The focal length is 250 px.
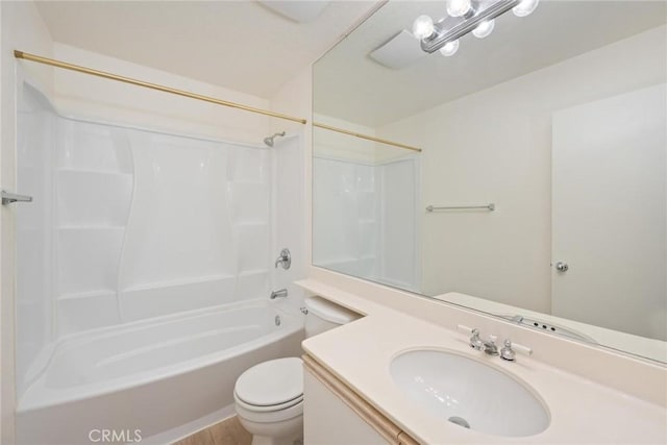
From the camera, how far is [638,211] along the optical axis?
26.6 inches

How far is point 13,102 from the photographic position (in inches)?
40.9

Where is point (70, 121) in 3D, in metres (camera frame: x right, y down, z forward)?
(-1.72, -0.66, 1.61)

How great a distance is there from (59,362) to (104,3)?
2002 millimetres

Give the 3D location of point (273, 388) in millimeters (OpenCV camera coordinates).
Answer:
(-289, 800, 1188)

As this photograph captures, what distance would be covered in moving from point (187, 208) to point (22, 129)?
95 centimetres

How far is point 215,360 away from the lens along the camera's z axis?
1351 millimetres

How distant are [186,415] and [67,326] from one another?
3.35ft

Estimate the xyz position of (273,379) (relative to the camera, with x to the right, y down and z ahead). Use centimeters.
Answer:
(-30, 80, 125)

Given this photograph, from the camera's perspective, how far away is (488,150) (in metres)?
0.97

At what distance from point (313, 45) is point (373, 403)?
1.90 meters

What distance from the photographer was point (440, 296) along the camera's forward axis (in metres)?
1.03

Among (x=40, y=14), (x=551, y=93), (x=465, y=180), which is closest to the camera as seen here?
(x=551, y=93)

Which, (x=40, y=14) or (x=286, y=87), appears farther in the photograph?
(x=286, y=87)

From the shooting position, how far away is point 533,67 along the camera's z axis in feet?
2.77

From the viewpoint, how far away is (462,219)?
106 cm

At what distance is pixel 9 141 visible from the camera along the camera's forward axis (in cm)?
102

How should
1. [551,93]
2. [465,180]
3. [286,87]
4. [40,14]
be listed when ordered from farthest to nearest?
[286,87] > [40,14] > [465,180] > [551,93]

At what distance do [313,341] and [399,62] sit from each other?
4.65ft

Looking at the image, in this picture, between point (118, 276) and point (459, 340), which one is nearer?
point (459, 340)

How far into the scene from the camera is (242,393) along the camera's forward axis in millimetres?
1143

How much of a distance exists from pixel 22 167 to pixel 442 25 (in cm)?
207

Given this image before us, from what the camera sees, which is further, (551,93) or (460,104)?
(460,104)
